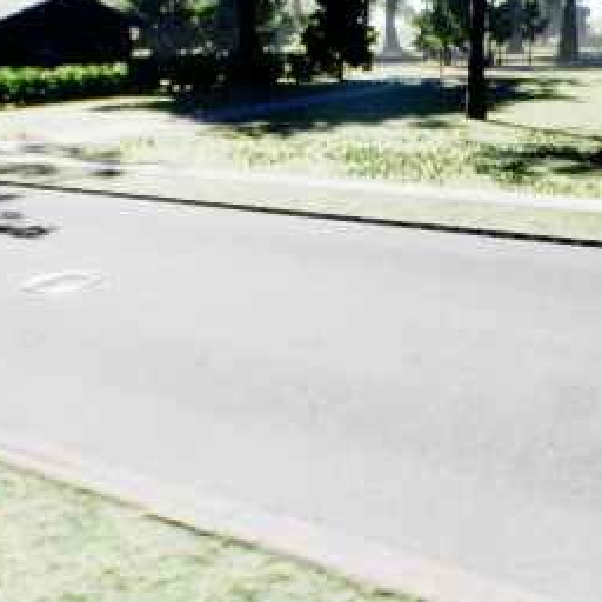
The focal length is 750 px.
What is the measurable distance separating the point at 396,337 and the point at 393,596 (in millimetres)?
4472

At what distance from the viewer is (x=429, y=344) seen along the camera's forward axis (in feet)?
28.7

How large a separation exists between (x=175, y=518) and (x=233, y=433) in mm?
1427

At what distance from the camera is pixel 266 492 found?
6262mm

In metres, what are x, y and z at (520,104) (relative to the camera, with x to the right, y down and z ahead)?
(11.37, -10.14, 36.84)

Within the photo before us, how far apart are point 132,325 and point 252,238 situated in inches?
169

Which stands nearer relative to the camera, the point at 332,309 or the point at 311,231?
the point at 332,309

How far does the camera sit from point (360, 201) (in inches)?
630

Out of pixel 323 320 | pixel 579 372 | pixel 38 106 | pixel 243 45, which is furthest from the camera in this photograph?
pixel 243 45

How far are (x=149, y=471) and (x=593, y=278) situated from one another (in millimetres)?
6980

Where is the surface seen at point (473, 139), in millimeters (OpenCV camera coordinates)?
(6032, -5597, 25060)

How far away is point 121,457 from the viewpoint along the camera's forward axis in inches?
276

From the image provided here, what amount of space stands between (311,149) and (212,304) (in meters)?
14.7

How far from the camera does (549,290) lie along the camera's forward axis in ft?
33.5

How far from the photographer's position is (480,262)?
460 inches

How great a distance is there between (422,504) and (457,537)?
0.48 m

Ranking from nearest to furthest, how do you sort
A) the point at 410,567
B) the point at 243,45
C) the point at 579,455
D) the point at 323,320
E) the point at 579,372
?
the point at 410,567, the point at 579,455, the point at 579,372, the point at 323,320, the point at 243,45

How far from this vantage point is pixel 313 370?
8340 millimetres

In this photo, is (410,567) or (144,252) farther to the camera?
(144,252)

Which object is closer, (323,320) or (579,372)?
(579,372)

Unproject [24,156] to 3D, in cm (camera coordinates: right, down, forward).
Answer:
(-822, -452, 2446)

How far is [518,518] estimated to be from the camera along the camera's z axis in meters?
5.58

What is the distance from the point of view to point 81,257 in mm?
13306
